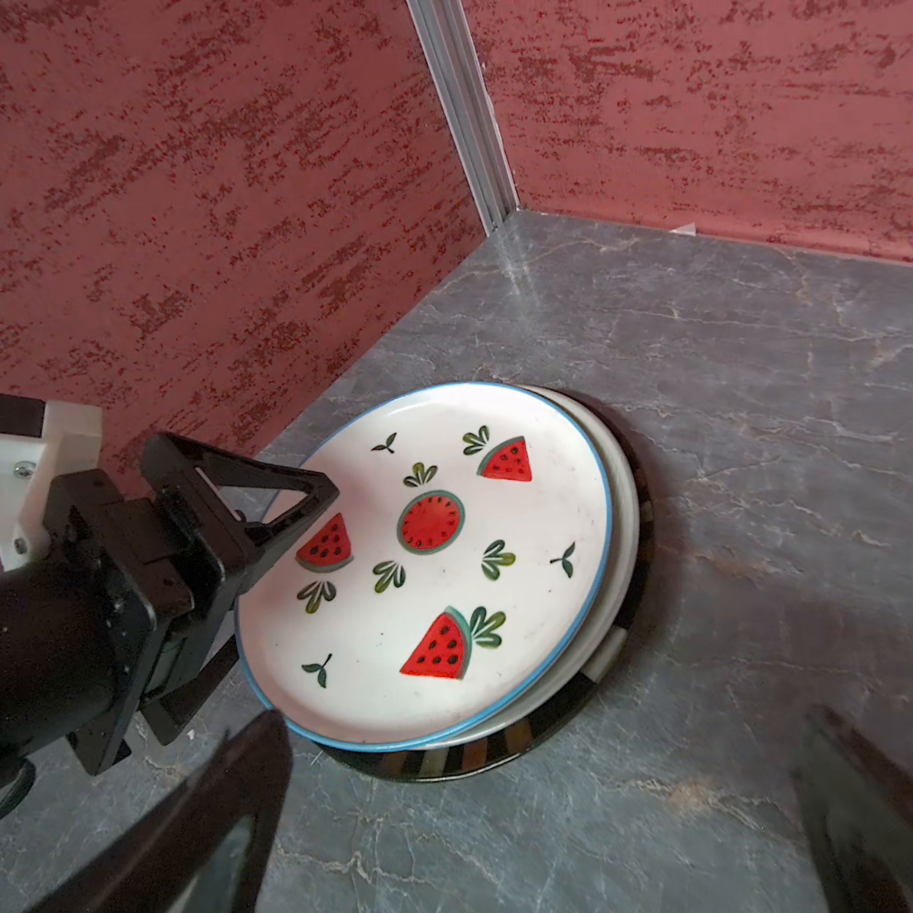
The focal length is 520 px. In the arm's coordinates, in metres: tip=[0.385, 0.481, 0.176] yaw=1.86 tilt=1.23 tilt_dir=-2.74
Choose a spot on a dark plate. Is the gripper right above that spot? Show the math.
Dark plate: at (492, 752)
Going straight down, the gripper lands at: (646, 859)
Gap right in the picture ≈ -0.057 m
Gap up in the picture ≈ 0.034 m
Picture right, in the arm's axes = (cos(yaw), sin(yaw)) = (cos(1.86), sin(1.86)) = (-0.285, 0.958)
Picture up, in the arm's axes = (-sin(yaw), cos(yaw)) = (-0.958, -0.285)
Move = gap right × picture right + gap up × picture up = -0.057 × (-0.285, 0.958) + 0.034 × (-0.958, -0.285) = (-0.016, -0.064) m
New position = tip + move = (0.385, 0.481) + (-0.016, -0.064) = (0.369, 0.417) m
Distance to move = √((-0.016)² + (-0.064)²) = 0.066 m
Lined up (within 0.02 m)? 0.066 ≥ 0.02, so no
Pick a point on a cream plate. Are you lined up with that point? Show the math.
Cream plate: at (626, 549)
Going straight down, the gripper lands at: (646, 859)
Gap right in the picture ≈ 0.012 m (measured in the arm's xy plane; from this camera angle, the point appears left of the landing spot)
Gap up in the picture ≈ 0.108 m
Picture right, in the arm's axes = (cos(yaw), sin(yaw)) = (cos(1.86), sin(1.86)) = (-0.285, 0.958)
Picture up, in the arm's axes = (-sin(yaw), cos(yaw)) = (-0.958, -0.285)
Move = gap right × picture right + gap up × picture up = 0.012 × (-0.285, 0.958) + 0.108 × (-0.958, -0.285) = (-0.107, -0.019) m
New position = tip + move = (0.385, 0.481) + (-0.107, -0.019) = (0.278, 0.462) m
Distance to move = √((-0.107)² + (-0.019)²) = 0.109 m
Lined up (within 0.02 m)? 0.109 ≥ 0.02, so no
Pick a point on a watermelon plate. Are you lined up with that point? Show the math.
Watermelon plate: at (460, 581)
Going straight down, the gripper lands at: (646, 859)
Gap right in the picture ≈ -0.077 m
Gap up in the picture ≈ 0.110 m
Picture right, in the arm's axes = (cos(yaw), sin(yaw)) = (cos(1.86), sin(1.86)) = (-0.285, 0.958)
Picture up, in the arm's axes = (-sin(yaw), cos(yaw)) = (-0.958, -0.285)
Move = gap right × picture right + gap up × picture up = -0.077 × (-0.285, 0.958) + 0.110 × (-0.958, -0.285) = (-0.083, -0.105) m
New position = tip + move = (0.385, 0.481) + (-0.083, -0.105) = (0.302, 0.376) m
Distance to move = √((-0.083)² + (-0.105)²) = 0.134 m
Lined up (within 0.02 m)? 0.134 ≥ 0.02, so no
